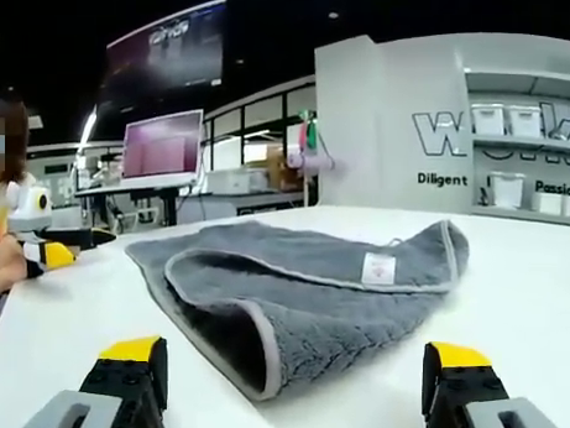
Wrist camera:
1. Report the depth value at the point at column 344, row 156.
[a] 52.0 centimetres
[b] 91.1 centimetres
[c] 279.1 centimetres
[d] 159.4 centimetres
c
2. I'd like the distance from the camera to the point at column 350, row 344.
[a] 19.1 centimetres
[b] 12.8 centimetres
b
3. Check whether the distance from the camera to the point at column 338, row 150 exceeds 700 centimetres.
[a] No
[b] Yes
a
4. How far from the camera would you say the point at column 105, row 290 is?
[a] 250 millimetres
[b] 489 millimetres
a
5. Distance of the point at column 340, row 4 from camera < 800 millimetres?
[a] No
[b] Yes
a
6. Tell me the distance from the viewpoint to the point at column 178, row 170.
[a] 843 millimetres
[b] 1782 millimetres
a
